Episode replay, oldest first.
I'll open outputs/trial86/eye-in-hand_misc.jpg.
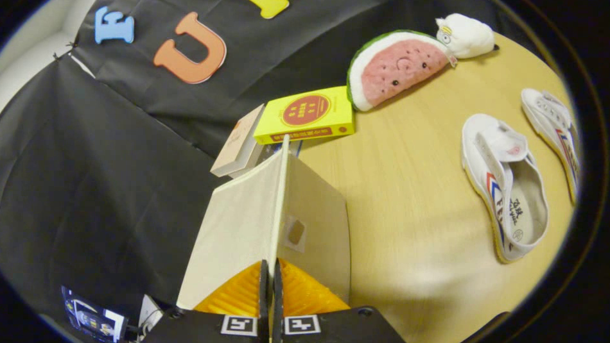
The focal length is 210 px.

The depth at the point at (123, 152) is 684 millimeters.
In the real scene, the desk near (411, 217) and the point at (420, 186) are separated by 59 millimeters, point to point.
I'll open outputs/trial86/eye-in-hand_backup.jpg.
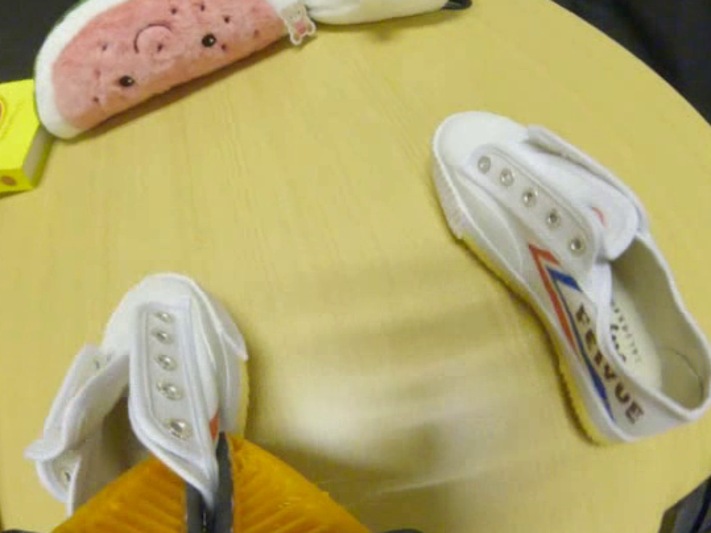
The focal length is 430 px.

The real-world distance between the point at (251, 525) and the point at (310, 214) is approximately 237 millimeters.
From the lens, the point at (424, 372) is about 231 millimeters away.
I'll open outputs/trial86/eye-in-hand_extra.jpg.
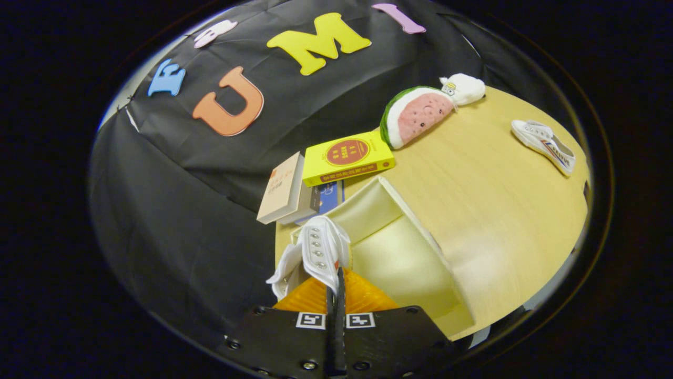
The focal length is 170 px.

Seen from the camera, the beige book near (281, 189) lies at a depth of 500 millimeters.
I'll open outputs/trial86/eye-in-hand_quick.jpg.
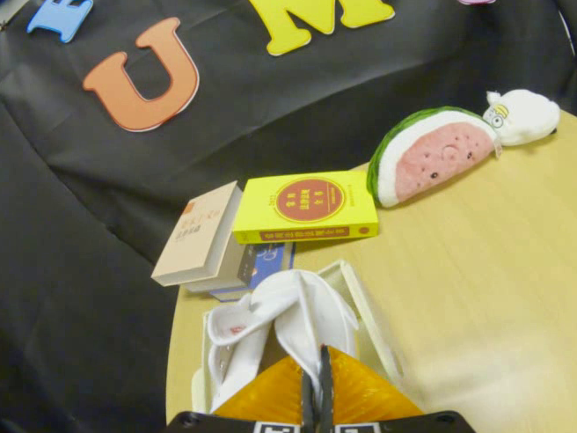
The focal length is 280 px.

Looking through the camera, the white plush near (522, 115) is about 403 millimeters away.
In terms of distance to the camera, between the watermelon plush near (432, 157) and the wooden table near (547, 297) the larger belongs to the watermelon plush.
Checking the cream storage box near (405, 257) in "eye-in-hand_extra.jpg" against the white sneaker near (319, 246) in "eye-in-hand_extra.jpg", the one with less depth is the white sneaker.
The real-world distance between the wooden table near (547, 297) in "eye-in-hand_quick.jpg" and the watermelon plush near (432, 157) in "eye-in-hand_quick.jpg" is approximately 339 millimeters.
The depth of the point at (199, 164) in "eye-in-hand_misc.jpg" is 966 millimeters.
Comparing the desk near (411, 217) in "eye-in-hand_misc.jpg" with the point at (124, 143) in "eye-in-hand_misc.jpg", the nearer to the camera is the desk near (411, 217) in "eye-in-hand_misc.jpg".
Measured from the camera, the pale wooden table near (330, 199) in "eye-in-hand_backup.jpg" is 298 millimeters away.
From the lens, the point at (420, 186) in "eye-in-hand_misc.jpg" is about 296 millimeters away.
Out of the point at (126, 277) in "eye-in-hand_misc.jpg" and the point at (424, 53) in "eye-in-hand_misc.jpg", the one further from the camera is the point at (126, 277) in "eye-in-hand_misc.jpg".
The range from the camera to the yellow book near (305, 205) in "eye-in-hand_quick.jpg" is 526 millimeters.
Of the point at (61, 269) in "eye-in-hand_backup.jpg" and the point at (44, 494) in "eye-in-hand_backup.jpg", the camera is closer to the point at (44, 494) in "eye-in-hand_backup.jpg".
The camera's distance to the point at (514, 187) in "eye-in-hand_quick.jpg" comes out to 408 millimeters.
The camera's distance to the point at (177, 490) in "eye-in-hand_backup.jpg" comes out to 100 millimeters.
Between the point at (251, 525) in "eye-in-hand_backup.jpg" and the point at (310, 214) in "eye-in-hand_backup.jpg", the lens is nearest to the point at (251, 525) in "eye-in-hand_backup.jpg".
